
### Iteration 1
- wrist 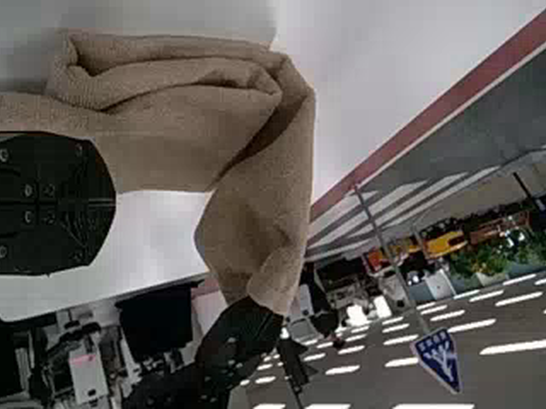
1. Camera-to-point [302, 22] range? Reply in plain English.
It's 28.8 centimetres away.
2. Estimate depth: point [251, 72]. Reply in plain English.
29.8 centimetres.
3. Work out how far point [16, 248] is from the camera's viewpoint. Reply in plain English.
Close to 12.0 centimetres.
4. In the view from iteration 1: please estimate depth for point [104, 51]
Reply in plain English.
Close to 23.6 centimetres.

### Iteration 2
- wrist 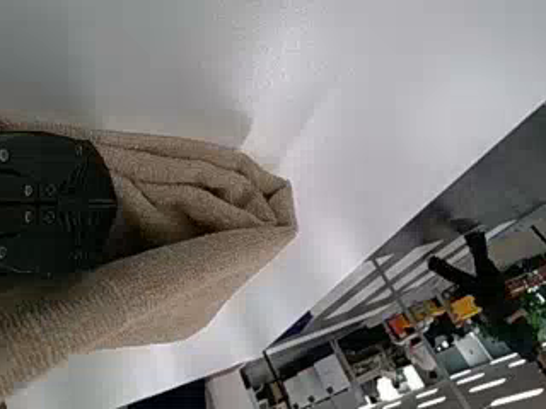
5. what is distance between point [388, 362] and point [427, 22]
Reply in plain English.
Somewhere around 906.8 centimetres.

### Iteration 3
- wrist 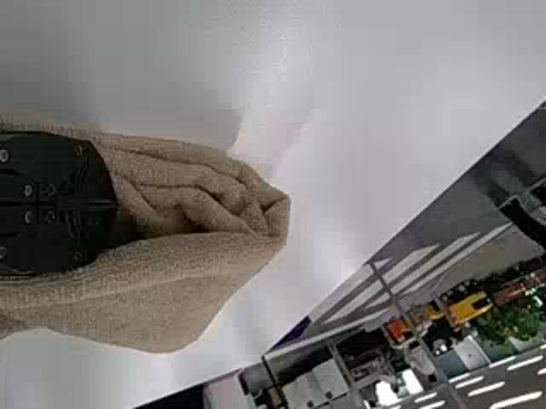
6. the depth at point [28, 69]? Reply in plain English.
13.3 centimetres or so.
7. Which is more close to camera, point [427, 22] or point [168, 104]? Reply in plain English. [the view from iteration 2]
Point [168, 104] is nearer the lens.
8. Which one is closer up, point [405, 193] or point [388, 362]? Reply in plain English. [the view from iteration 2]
Point [405, 193] sits closer.

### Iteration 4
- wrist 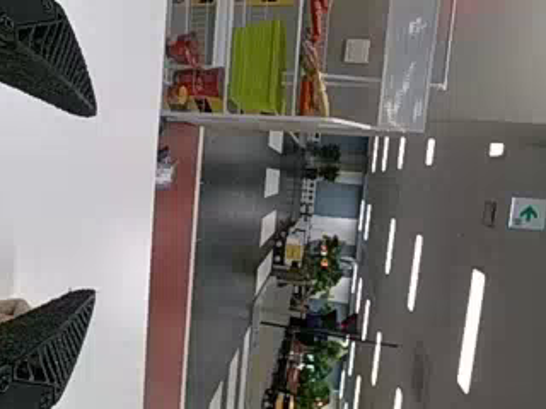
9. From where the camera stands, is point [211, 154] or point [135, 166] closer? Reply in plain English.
Point [135, 166].
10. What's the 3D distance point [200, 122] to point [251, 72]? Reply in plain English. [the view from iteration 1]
5.9 centimetres or so.
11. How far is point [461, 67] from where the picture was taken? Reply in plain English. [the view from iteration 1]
It's roughly 46.5 centimetres from the lens.
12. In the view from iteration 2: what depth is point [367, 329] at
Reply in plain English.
Estimated at 861.2 centimetres.
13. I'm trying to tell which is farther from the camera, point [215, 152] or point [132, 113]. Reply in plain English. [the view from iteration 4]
point [215, 152]
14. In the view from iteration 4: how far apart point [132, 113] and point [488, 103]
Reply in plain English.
Close to 202.2 centimetres.
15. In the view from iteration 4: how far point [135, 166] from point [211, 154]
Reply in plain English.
They're about 310.3 centimetres apart.
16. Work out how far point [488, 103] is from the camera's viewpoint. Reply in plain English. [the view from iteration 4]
Approximately 198.7 centimetres.
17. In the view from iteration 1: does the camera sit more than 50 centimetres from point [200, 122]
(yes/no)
no
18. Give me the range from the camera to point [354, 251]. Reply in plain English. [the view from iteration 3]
Point [354, 251] sits about 51.6 centimetres away.
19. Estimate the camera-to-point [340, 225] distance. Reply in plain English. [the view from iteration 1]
529.2 centimetres or so.
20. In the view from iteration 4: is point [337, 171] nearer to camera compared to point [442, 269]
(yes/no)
no
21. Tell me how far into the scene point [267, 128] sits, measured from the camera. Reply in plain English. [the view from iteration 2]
That's 22.6 centimetres.
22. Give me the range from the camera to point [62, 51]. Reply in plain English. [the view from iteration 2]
13.5 centimetres, roughly.
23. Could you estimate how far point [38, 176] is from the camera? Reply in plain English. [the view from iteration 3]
Roughly 13.3 centimetres.
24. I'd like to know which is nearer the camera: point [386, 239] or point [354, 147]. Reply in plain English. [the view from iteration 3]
Pretty sure it's point [354, 147].
